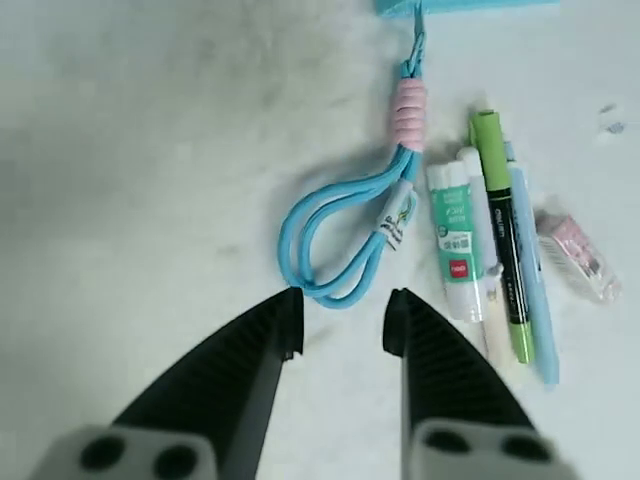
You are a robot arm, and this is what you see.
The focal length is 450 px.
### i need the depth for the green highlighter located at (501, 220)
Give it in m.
0.24 m

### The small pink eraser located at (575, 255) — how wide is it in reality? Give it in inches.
1 in

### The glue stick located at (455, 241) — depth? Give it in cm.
23 cm

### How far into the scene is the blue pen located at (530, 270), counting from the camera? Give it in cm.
25 cm

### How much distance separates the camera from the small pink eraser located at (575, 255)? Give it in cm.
26 cm

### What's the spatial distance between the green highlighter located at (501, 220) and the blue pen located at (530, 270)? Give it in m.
0.03 m

